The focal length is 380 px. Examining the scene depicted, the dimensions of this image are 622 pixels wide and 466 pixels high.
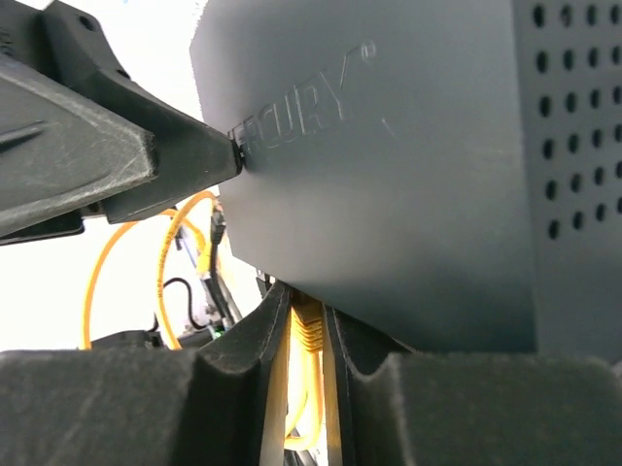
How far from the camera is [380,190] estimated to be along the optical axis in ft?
0.22

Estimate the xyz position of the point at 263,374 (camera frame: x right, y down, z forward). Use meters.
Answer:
(-0.008, 0.022, 0.062)

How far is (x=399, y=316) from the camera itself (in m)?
0.07

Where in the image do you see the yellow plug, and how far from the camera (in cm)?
(308, 335), 14.2 cm

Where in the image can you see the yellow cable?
(296,408)

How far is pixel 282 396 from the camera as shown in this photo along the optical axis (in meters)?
0.10

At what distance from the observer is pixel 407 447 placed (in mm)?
30

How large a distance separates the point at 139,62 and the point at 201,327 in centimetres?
36.1

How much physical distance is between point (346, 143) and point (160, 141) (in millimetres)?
100

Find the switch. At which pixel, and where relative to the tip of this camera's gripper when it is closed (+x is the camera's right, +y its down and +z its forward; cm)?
(389,175), offset (1.5, -3.0, -8.5)

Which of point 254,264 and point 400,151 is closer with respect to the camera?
point 400,151

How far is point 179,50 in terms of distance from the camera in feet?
1.00

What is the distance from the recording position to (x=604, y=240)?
1.84 inches

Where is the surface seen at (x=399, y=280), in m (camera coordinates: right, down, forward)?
(0.016, 0.008, 0.069)

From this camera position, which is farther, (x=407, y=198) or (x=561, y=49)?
(x=407, y=198)

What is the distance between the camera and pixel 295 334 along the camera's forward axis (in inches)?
5.69

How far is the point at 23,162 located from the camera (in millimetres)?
111

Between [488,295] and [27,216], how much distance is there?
0.12 m

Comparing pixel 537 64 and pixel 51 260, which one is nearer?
pixel 537 64

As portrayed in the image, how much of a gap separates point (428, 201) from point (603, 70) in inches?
1.00
